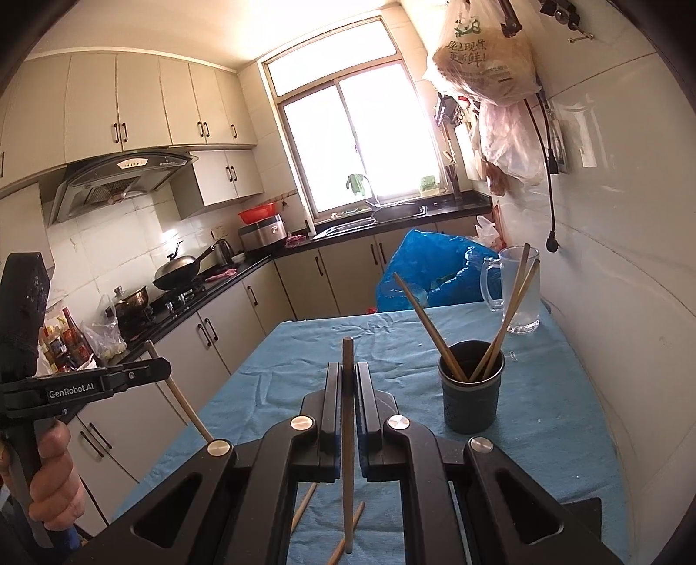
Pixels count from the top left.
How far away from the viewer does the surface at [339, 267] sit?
168.3 centimeters

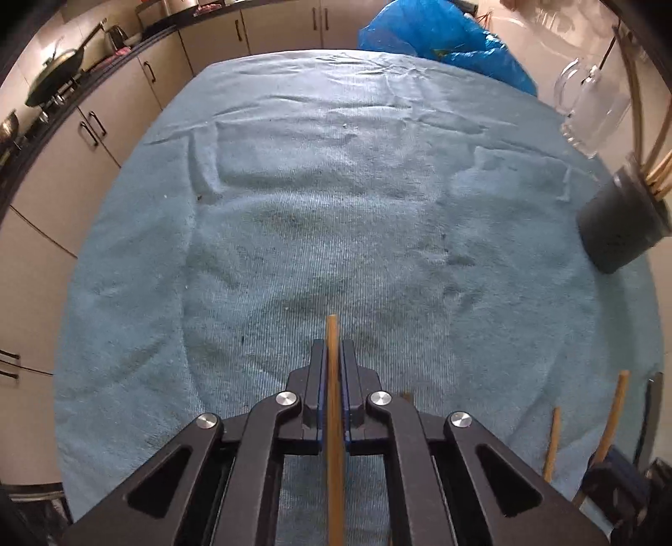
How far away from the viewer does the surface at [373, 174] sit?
17.3 centimeters

